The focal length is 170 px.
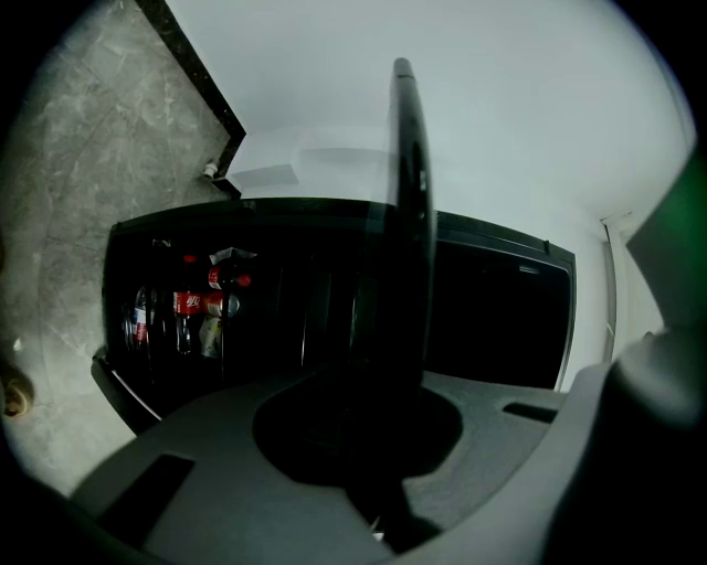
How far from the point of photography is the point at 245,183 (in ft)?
1.911

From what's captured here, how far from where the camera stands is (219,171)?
0.509 meters

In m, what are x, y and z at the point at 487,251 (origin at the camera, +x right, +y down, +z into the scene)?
(0.150, -0.033, 0.153)

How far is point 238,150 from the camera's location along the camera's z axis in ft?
1.717

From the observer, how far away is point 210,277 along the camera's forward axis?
315 mm

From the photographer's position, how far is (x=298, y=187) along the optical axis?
589 millimetres

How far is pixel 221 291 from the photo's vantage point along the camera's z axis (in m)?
0.332

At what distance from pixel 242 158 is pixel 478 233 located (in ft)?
2.703

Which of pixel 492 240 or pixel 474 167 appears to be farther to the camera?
pixel 474 167

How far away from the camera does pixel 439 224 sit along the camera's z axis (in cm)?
15.3

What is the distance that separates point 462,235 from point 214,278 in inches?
17.96

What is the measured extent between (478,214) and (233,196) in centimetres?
103.5

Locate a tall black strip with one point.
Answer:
[407, 221]

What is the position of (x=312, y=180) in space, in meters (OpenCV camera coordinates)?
(-0.157, -0.395, 0.588)

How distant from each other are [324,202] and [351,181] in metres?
0.517

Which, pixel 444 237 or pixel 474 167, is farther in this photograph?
pixel 474 167

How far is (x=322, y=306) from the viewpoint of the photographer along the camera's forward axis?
426mm

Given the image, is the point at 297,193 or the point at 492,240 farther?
the point at 297,193
